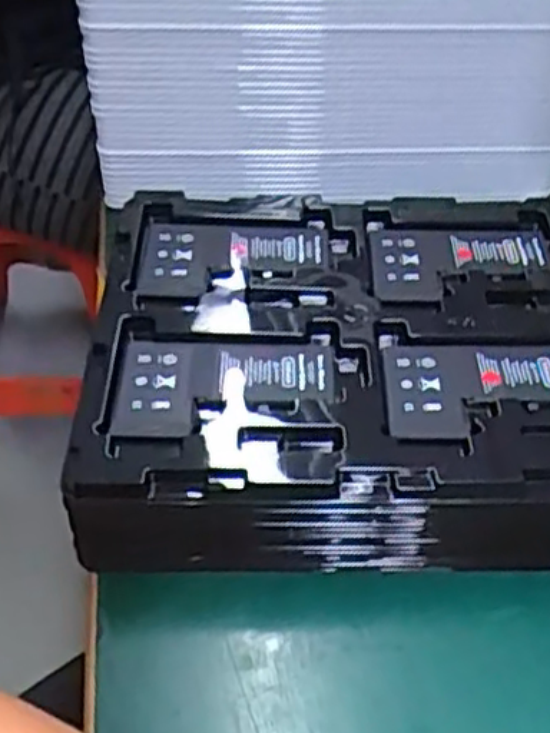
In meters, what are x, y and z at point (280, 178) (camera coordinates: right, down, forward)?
(0.004, -0.130, 0.616)

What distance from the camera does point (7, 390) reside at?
4.293ft

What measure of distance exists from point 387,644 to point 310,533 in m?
0.06

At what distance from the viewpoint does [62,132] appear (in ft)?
3.26

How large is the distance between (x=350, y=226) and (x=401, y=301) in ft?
0.22

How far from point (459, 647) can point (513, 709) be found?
0.03 m

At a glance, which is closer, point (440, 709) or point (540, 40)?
point (440, 709)

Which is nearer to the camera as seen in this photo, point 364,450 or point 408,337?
point 364,450

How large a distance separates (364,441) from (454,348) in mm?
83

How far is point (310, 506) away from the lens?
15.49 inches

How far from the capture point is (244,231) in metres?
0.51

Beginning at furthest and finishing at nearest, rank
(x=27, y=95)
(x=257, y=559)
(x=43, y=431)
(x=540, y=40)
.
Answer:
(x=43, y=431) → (x=27, y=95) → (x=540, y=40) → (x=257, y=559)

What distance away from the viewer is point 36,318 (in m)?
1.60

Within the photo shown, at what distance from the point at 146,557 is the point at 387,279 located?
0.20 metres

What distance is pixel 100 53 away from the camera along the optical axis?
0.56m

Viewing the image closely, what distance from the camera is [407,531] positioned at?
407mm

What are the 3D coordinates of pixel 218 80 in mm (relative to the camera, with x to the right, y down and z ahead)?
(-36, -183, 570)

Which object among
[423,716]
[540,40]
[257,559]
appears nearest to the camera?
[423,716]

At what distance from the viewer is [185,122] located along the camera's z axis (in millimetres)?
586

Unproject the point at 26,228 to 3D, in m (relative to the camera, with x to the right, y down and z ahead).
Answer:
(-0.285, -0.159, 1.038)

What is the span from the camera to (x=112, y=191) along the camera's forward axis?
2.066ft

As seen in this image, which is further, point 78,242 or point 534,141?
point 78,242
